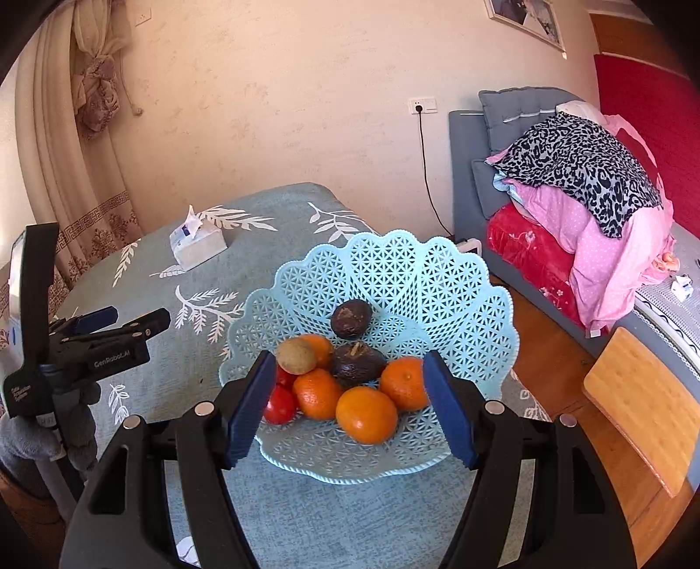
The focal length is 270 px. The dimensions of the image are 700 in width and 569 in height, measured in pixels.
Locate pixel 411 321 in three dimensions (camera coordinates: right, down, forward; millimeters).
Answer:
(57, 30, 235)

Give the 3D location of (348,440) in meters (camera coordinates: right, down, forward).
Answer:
(0.001, 0.101, 0.158)

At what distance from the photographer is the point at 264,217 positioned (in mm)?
525

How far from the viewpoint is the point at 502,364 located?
0.134 metres

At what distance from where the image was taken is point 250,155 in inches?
41.30

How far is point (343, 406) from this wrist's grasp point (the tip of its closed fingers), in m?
0.045

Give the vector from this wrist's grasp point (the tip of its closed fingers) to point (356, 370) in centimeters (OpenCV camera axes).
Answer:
(0.5, 2.0, 4.9)

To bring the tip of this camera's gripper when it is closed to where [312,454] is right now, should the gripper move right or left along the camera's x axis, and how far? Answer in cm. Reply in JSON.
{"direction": "left", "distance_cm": 2.2}

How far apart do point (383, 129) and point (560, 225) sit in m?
0.944

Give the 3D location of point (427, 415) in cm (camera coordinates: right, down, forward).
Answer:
(5.3, 8.5, 15.9)

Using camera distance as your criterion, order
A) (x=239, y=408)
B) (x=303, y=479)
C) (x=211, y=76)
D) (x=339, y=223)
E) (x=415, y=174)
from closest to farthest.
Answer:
(x=239, y=408), (x=303, y=479), (x=339, y=223), (x=211, y=76), (x=415, y=174)

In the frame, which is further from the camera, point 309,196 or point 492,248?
point 492,248

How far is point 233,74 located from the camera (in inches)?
32.26

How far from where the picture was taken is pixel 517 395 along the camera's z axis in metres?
0.168

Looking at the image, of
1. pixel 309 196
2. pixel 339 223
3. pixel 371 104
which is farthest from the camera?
pixel 371 104

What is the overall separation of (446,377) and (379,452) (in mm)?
82

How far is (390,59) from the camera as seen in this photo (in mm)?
966

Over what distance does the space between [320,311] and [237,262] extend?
20.7 centimetres

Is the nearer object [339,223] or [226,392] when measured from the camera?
[226,392]

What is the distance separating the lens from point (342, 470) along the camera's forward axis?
4.71 inches

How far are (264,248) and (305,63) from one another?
41.67 inches

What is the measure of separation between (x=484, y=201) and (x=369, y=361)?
4.555ft

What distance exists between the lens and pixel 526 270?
1.069 meters

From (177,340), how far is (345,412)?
0.242 m

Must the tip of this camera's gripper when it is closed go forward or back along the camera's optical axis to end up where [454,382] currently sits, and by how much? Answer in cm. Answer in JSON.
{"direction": "back", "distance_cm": 4.1}

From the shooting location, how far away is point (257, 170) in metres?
1.096

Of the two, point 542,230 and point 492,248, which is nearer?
point 542,230
